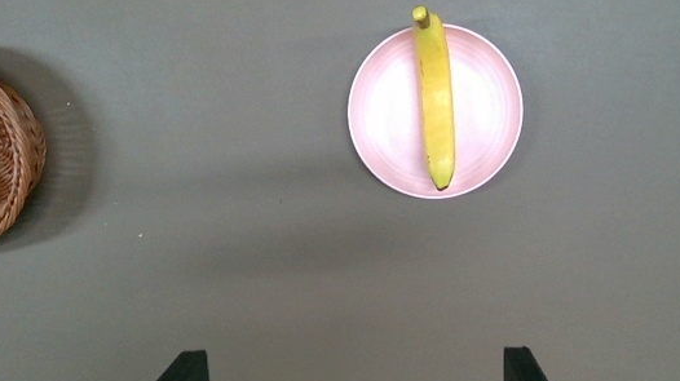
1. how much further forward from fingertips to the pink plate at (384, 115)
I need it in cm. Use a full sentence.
The gripper's remaining advance to be level with the pink plate at (384, 115) is 43.0 centimeters.
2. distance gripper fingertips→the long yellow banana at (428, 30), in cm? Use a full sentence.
The straight-line distance between the gripper tips and the long yellow banana at (428, 30) is 39.8 centimeters.
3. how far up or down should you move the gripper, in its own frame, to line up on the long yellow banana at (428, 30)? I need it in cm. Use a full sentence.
The up/down offset of the long yellow banana at (428, 30) from the tool axis, in the tool frame, is 16.5 centimeters up.
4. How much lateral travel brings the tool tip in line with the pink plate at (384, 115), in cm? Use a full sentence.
Measured left/right from the fingertips, the pink plate at (384, 115) sits 0.9 centimeters right.
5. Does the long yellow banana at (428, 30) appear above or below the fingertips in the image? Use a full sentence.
The long yellow banana at (428, 30) appears above the fingertips in the image.
